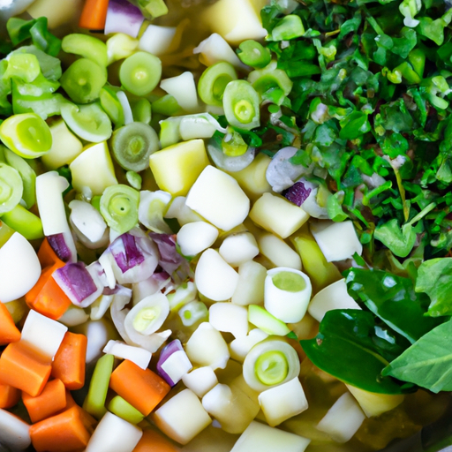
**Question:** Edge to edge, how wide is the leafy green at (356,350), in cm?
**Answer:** About 3 cm

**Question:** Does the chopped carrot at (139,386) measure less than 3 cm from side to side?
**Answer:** Yes

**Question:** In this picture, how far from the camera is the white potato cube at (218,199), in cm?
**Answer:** About 30 cm

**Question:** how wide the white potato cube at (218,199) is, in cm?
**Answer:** About 2 cm

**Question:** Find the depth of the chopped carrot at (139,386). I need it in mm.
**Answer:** About 297 mm

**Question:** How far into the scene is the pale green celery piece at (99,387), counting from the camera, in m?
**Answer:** About 0.30 m

